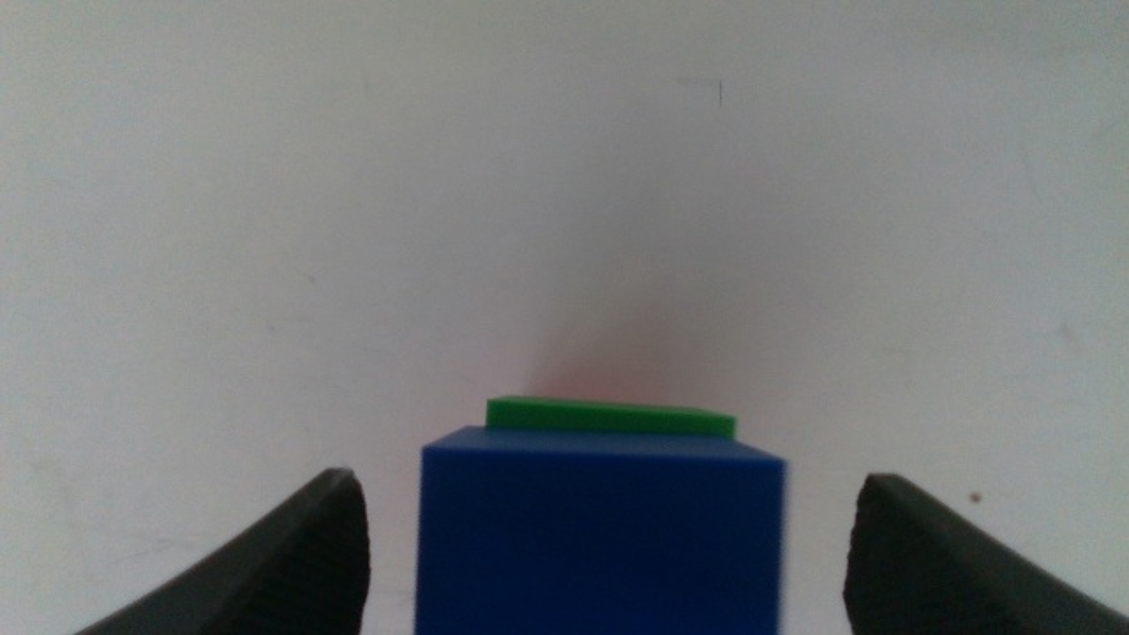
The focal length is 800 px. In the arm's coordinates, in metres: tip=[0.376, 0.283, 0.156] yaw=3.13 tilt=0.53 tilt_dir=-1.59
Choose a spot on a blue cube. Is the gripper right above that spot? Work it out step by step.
Blue cube: pixel (600, 537)
Where the gripper would land: (599, 532)
Error right in the picture ≈ 0.000 m
Error up in the picture ≈ -0.001 m
Picture right, in the arm's axes = (cos(yaw), sin(yaw)) = (cos(3.13), sin(3.13)) = (-1.000, 0.012)
Picture up, in the arm's axes = (-sin(yaw), cos(yaw)) = (-0.012, -1.000)
Move = error right × picture right + error up × picture up = 0.000 × (-1.000, 0.012) + (-0.001) × (-0.012, -1.000) = (0.000, 0.001) m
New position = tip + move = (0.376, 0.283) + (0.000, 0.001) = (0.376, 0.284) m
Distance to move = √(0.000² + 0.001²) = 0.001 m
Lined up (within 0.02 m)? 0.001 < 0.02, so yes
